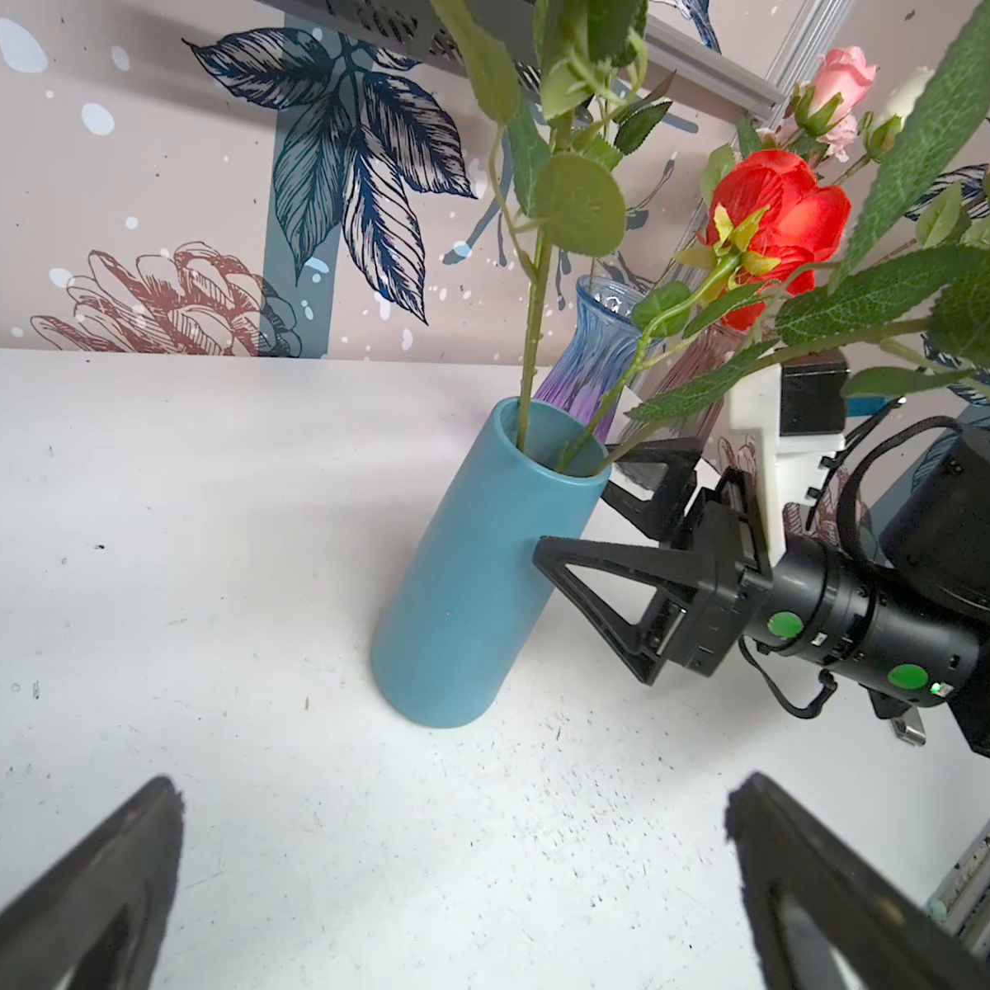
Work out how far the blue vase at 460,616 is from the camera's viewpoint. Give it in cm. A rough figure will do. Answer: 33 centimetres
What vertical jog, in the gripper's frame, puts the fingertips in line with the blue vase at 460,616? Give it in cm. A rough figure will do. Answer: 13 centimetres down
